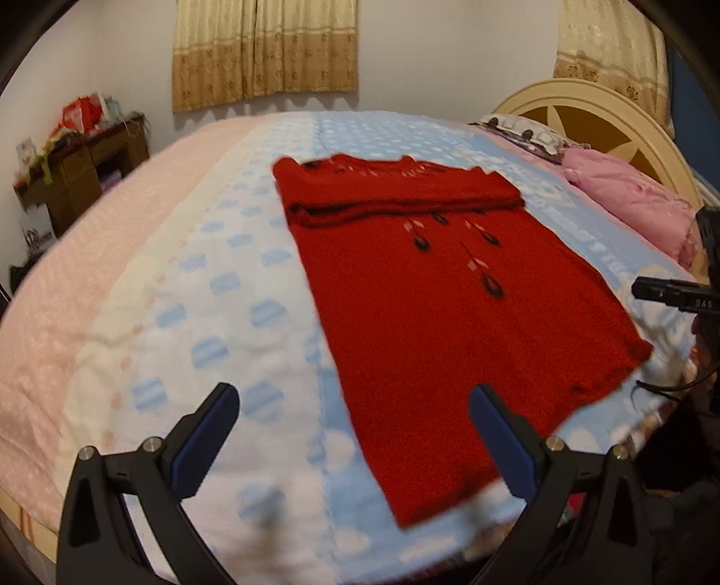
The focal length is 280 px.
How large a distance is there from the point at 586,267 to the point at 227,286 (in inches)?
15.96

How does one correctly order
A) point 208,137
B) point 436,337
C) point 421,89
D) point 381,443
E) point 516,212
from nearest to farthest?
point 381,443 → point 436,337 → point 516,212 → point 208,137 → point 421,89

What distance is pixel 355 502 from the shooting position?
118 millimetres

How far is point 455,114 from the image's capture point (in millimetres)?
1806

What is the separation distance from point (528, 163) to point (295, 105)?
1.76 m

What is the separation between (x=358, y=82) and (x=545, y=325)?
2209 mm

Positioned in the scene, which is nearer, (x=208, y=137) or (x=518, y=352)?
(x=518, y=352)

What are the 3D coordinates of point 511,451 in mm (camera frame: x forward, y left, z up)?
(69, -51, -47)

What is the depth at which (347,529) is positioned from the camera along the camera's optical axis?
106 mm

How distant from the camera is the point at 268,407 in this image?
6.08 inches

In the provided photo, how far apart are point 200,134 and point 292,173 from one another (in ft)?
2.76

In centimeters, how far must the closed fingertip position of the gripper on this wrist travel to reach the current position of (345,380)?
4.3

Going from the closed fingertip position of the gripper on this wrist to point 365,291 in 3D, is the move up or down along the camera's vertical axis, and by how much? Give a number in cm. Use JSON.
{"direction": "up", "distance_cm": 4.6}

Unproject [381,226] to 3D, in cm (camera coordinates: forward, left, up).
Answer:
(28.5, -3.2, 8.5)

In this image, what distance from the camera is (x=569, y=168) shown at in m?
0.60

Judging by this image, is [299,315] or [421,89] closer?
[299,315]

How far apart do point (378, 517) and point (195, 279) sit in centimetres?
23.6

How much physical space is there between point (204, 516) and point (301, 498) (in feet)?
0.19

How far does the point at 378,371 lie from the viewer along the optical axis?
0.18m

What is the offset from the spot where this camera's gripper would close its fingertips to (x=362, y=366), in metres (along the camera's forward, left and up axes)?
(0.048, -0.007, -0.005)

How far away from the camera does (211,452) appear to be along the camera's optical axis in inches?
3.00

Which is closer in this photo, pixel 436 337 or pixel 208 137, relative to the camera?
pixel 436 337

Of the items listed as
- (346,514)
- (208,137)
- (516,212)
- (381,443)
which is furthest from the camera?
(208,137)

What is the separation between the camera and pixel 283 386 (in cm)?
16.6

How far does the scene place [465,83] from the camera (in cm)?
155.6

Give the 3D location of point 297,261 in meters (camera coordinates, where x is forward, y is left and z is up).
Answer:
(0.248, 0.050, 0.041)

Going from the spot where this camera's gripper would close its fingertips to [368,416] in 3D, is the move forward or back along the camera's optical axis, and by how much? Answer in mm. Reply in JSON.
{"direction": "forward", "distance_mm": 24}
